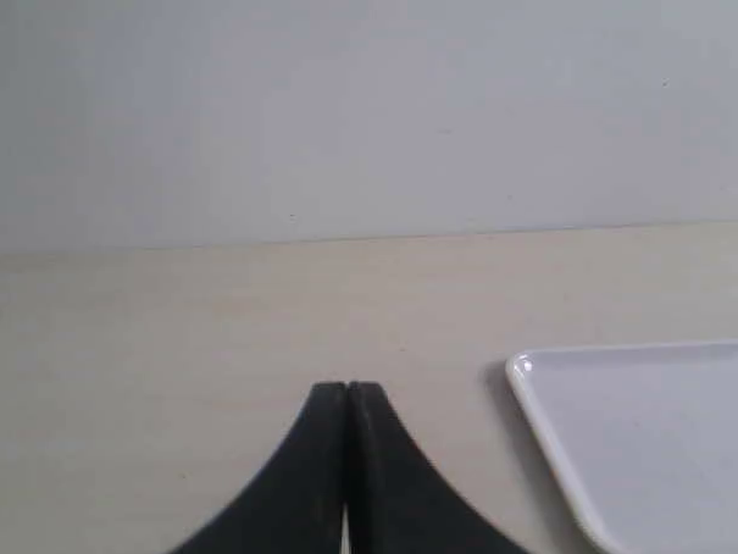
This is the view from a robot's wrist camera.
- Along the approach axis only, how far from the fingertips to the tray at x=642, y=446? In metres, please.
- about 0.225 metres
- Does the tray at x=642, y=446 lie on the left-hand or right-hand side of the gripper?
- right
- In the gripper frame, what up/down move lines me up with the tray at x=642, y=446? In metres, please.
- 0.174 metres down
